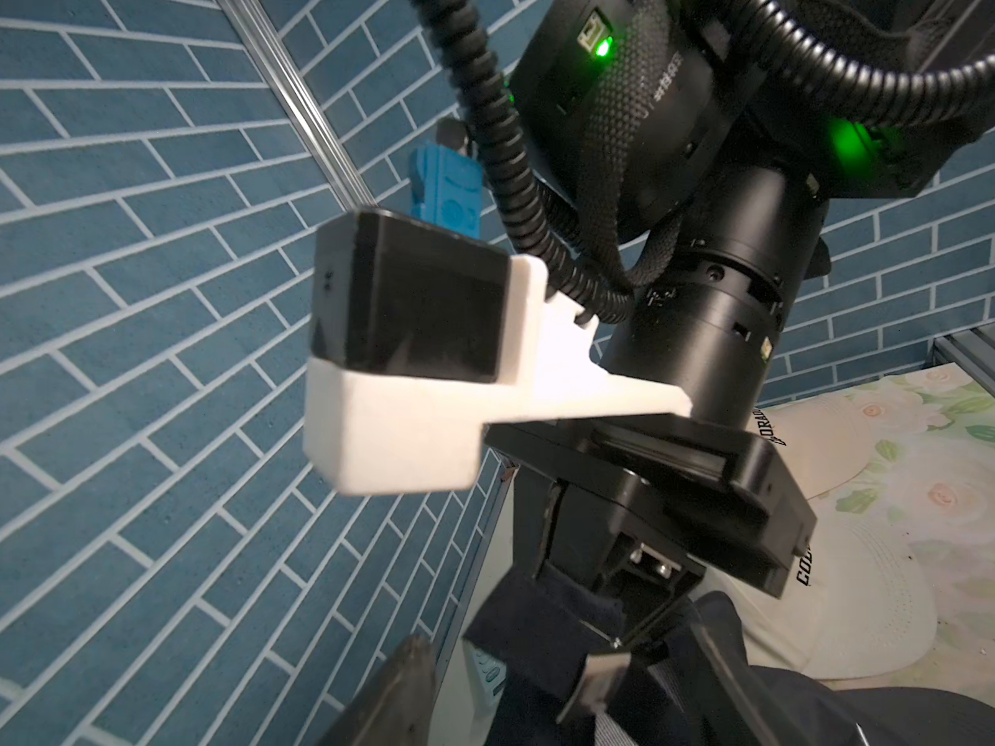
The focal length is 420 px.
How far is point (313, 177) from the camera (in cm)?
59.3
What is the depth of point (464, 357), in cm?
6.9
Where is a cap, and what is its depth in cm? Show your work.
Location: (821, 436)
Edges: (788, 404), (852, 477)
Size in pixels = sqrt((852 - 788)**2 + (477 - 404)**2) = 97 px
Real size ~ 13.7 cm
Depth = focal length * real size / size in pixels = 420 * 13.7 / 97 = 59.3 cm
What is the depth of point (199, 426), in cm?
39.9
